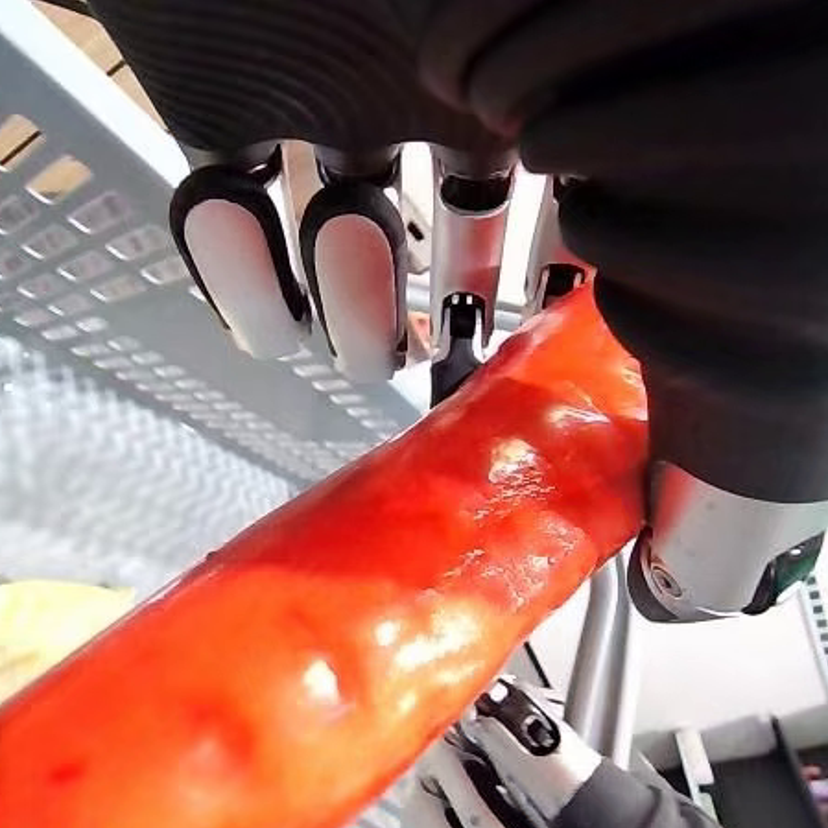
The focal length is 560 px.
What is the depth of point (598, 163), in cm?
5.7
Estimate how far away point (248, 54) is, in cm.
7.1
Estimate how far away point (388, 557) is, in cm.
8.4
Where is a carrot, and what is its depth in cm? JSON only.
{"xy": [224, 729], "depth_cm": 7.2}
